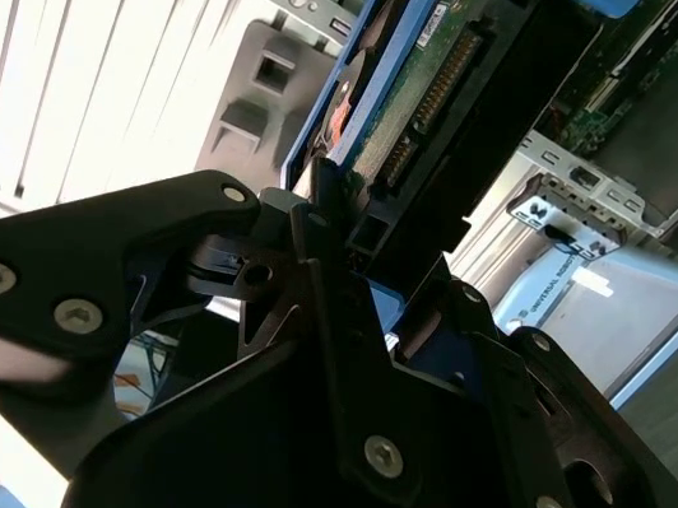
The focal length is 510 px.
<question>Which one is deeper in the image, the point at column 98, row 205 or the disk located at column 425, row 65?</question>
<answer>The disk located at column 425, row 65</answer>
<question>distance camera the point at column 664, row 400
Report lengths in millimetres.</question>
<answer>1885 mm</answer>
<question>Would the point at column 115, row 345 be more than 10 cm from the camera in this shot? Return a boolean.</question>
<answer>False</answer>
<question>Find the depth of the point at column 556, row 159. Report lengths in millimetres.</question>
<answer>307 mm</answer>
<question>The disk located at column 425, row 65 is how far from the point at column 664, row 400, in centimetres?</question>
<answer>220.5 cm</answer>
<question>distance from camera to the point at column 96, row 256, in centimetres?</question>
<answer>7.8 cm</answer>
